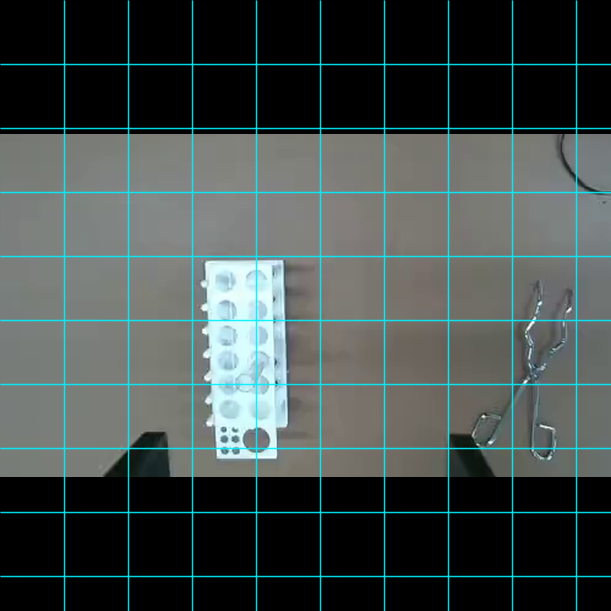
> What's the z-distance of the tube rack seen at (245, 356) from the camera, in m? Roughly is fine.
It's 0.53 m away.
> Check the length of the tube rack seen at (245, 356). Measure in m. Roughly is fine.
0.23 m.
